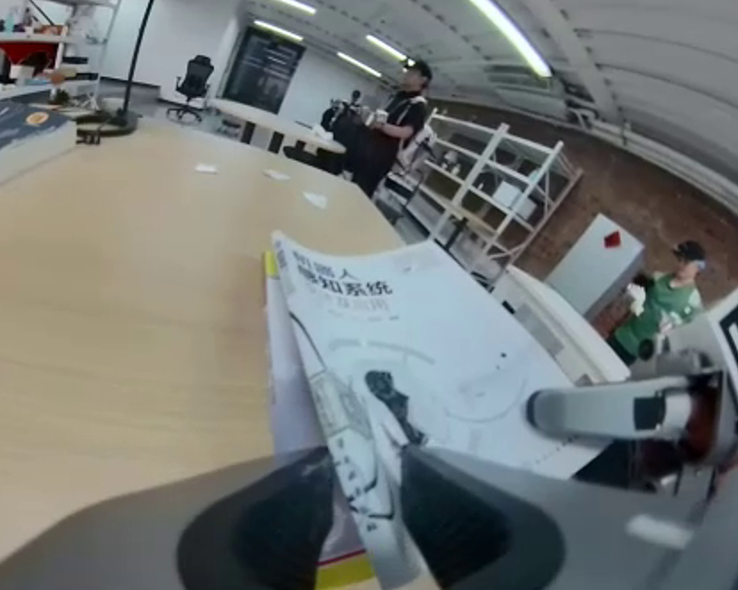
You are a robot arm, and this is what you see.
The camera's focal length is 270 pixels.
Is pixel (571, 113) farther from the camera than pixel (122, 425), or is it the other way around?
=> pixel (571, 113)
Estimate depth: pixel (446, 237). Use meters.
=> 3.88
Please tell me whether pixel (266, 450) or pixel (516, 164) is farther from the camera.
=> pixel (516, 164)
